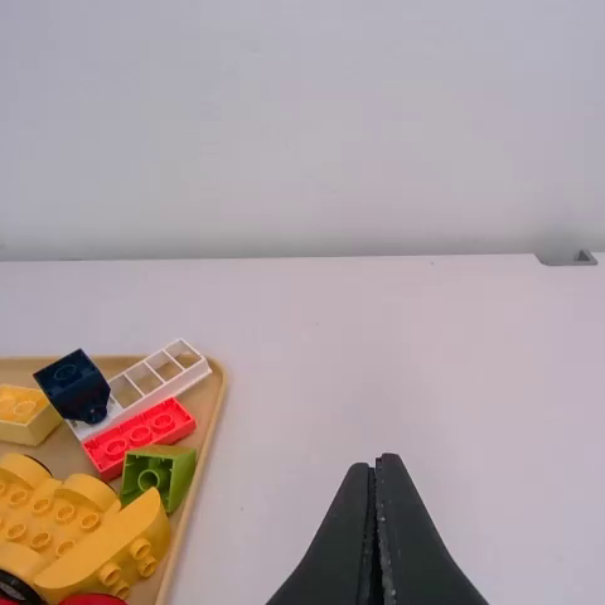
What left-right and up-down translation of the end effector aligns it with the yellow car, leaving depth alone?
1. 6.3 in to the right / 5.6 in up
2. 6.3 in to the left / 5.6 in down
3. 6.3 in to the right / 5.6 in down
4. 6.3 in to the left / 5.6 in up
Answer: 2
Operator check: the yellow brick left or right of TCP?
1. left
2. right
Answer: 1
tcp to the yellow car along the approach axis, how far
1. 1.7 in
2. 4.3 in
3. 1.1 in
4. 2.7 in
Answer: 2
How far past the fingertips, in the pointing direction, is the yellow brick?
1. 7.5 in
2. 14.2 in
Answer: 1
